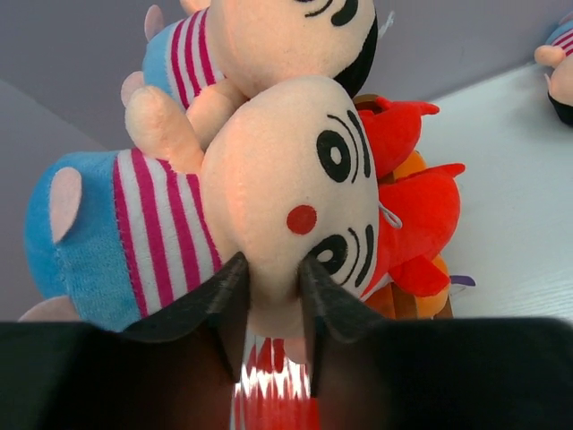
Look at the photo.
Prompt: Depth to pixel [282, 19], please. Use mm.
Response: Maybe 172 mm.

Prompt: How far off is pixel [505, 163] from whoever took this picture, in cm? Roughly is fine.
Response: Around 49 cm.

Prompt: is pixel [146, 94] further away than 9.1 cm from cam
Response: yes

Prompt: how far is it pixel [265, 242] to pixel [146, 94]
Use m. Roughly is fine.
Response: Roughly 0.08 m in a straight line.

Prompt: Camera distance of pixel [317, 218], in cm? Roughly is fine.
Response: It's roughly 14 cm from the lens.

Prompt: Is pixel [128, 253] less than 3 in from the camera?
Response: no

